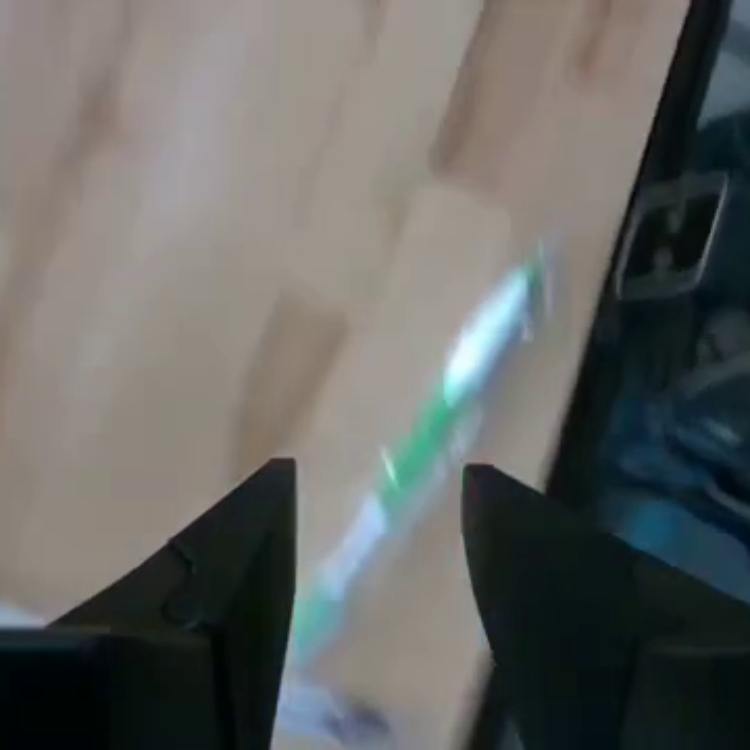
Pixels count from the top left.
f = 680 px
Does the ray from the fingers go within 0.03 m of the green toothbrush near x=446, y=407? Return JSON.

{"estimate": false}

